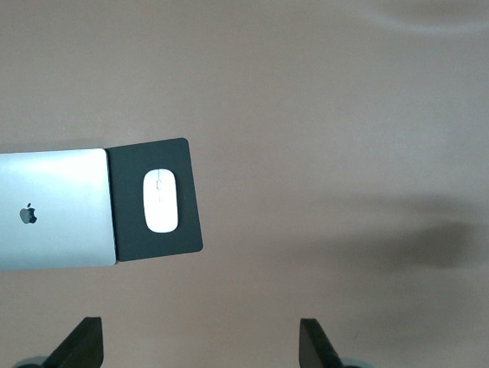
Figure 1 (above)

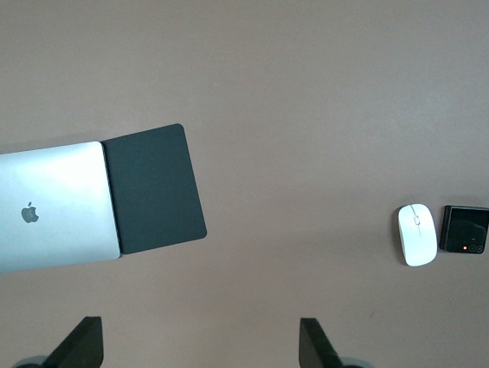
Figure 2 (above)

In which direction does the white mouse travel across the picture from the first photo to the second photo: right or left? right
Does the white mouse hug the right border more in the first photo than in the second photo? no
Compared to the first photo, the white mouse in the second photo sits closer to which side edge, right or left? right
